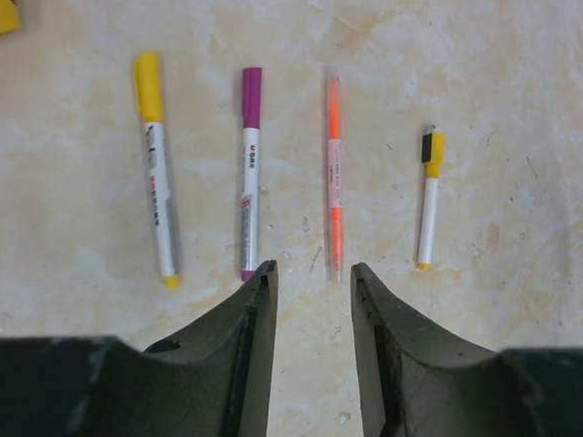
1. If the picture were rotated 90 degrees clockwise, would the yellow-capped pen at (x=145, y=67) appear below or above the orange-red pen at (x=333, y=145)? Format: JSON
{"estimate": "above"}
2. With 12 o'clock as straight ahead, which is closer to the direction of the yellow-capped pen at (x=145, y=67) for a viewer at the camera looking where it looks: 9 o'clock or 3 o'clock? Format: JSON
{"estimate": "9 o'clock"}
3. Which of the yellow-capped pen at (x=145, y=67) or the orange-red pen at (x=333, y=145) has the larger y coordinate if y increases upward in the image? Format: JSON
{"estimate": "the yellow-capped pen"}
